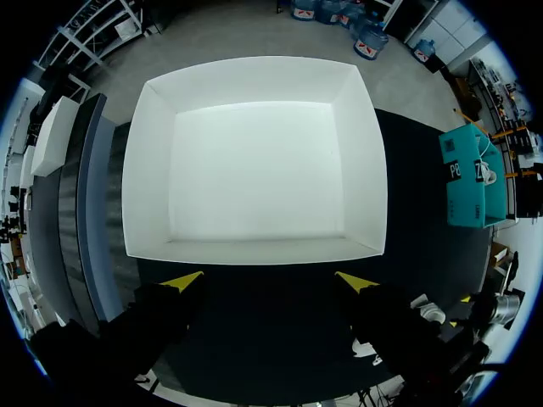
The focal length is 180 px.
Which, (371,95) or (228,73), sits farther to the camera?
(371,95)

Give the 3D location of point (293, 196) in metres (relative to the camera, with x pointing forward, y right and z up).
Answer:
(0.346, 0.046, 0.023)

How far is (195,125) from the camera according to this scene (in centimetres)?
34.4

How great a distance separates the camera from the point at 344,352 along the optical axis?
348mm

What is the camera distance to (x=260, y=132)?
0.34 m

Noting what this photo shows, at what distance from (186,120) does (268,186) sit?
0.25 metres

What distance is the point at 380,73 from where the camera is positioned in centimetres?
25.5

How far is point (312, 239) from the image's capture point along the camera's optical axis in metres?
0.34

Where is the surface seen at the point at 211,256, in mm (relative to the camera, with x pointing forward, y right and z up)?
(237, -82, -68)

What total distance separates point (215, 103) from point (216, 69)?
0.355 ft

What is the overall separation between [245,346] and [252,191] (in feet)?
1.25

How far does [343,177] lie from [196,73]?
346 mm

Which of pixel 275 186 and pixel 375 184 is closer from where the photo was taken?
pixel 375 184

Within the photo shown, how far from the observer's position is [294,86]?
290mm

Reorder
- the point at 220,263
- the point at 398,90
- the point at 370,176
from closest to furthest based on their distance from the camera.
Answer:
the point at 220,263
the point at 370,176
the point at 398,90

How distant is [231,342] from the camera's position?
348mm

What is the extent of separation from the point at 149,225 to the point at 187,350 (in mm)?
382

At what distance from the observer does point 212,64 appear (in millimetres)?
215

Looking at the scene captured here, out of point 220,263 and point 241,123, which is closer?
point 220,263

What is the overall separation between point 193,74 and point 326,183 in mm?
331

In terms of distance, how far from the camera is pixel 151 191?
279 millimetres

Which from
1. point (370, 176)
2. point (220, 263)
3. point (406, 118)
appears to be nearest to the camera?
point (220, 263)

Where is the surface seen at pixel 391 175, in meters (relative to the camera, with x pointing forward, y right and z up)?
(0.349, 0.287, 0.076)
